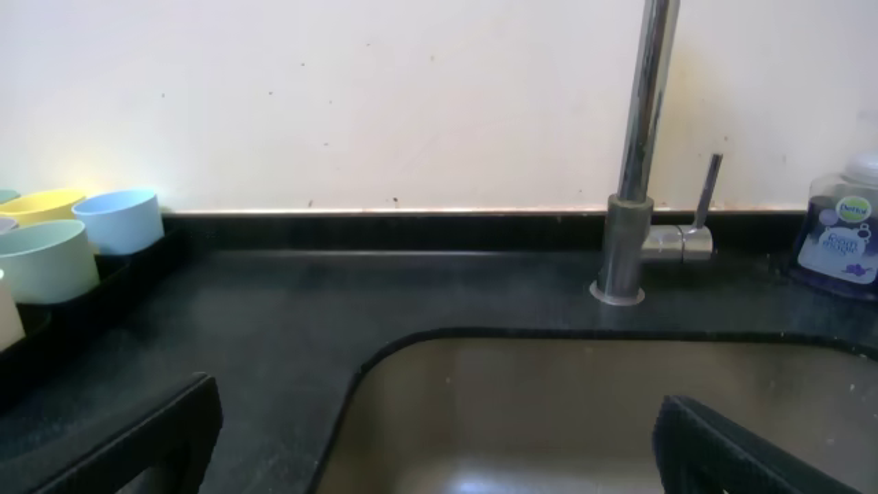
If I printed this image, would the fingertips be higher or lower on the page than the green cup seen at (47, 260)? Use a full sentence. In the image, the fingertips appear lower than the green cup seen at (47, 260).
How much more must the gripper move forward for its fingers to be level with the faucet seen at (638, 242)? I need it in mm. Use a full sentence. Counting only the direction the gripper points, the faucet seen at (638, 242) is ahead of the jaw tips by 280 mm.
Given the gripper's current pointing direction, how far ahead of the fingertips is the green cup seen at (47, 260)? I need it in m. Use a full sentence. For the fingertips to be even with the green cup seen at (47, 260), the arm must advance 0.255 m.
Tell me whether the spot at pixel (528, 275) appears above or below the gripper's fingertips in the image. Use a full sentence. The spot at pixel (528, 275) appears above the gripper's fingertips in the image.
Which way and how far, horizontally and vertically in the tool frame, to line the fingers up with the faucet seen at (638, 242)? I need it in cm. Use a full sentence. Aligning the claw with the faucet seen at (638, 242) in the gripper frame takes 17.0 cm to the right and 10.1 cm down.
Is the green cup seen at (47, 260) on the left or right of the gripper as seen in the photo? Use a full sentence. To bring the tool in line with the green cup seen at (47, 260), nudge it left.
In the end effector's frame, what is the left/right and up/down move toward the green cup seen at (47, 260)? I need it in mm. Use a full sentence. In gripper coordinates, pointing the fingers straight at the green cup seen at (47, 260) calls for a shift of 337 mm to the left and 110 mm down.
